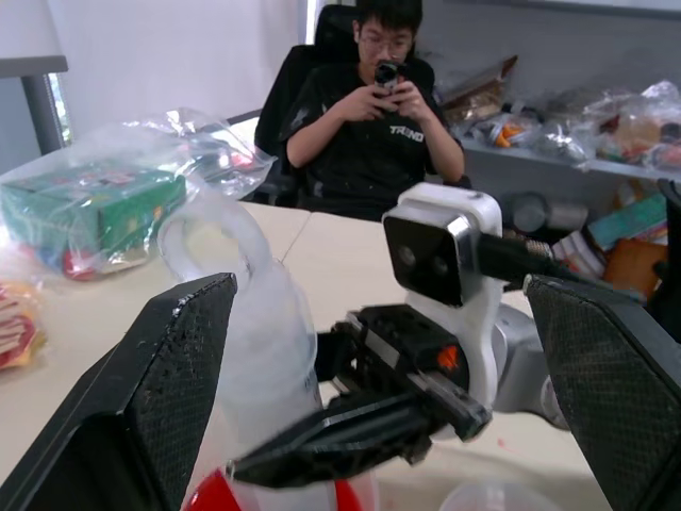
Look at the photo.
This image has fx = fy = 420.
Q1. More than 7 inches between the camera and the spot at (580, 397)?
[A] No
[B] Yes
A1. A

Q2. Estimate depth: the spot at (513, 396).
[A] 13 inches
[B] 9 inches
[C] 19 inches
A2. B

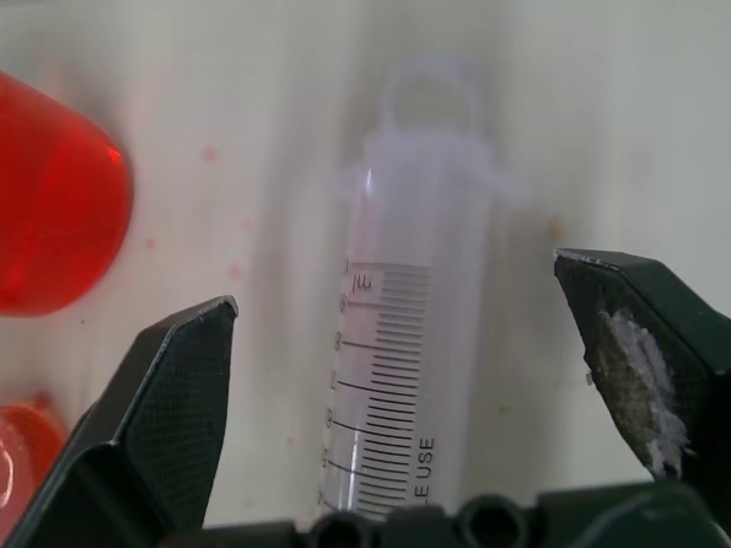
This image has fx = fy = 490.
Q3. More than 3 inches between the camera and the spot at (76, 386)?
[A] Yes
[B] No
A3. A

Q4. Estimate depth: the spot at (193, 213).
[A] 4 inches
[B] 6 inches
A4. B

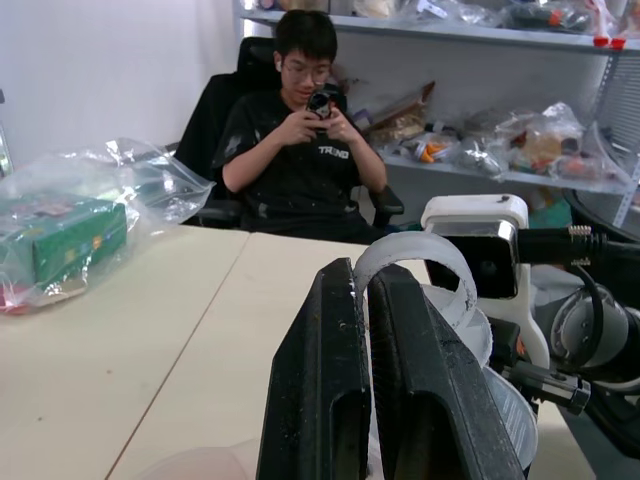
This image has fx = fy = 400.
Q5. More than 9 inches between the camera and the spot at (12, 280)?
[A] No
[B] Yes
A5. B

Q6. Estimate depth: the spot at (447, 205).
[A] 12 inches
[B] 7 inches
[C] 5 inches
[D] 20 inches
A6. B

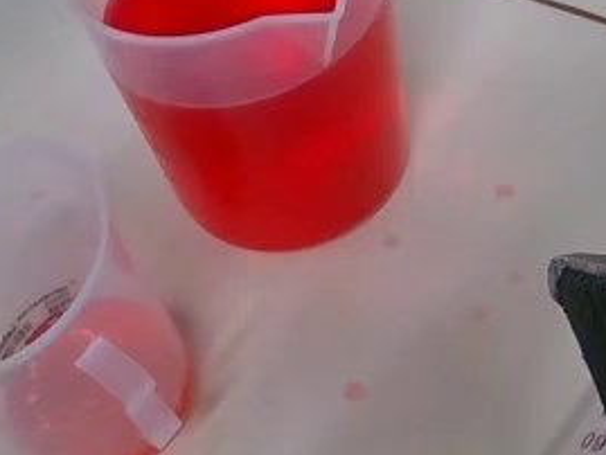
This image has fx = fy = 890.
Q7. More than 5.2 inches between the camera and the spot at (363, 372)?
[A] Yes
[B] No
A7. A

Q8. Estimate depth: the spot at (303, 181).
[A] 21 inches
[B] 10 inches
A8. B

